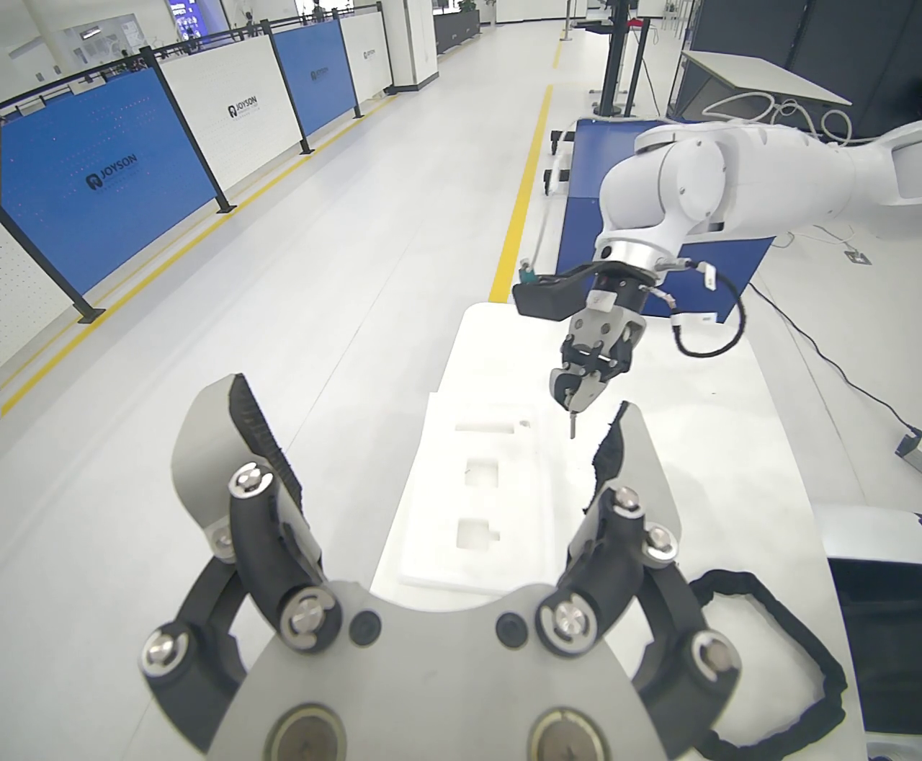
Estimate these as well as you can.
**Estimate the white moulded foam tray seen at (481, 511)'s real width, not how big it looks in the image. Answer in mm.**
About 200 millimeters.

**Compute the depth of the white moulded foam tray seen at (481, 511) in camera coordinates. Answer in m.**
About 0.484 meters.

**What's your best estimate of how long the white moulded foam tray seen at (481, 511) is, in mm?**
About 289 millimeters.

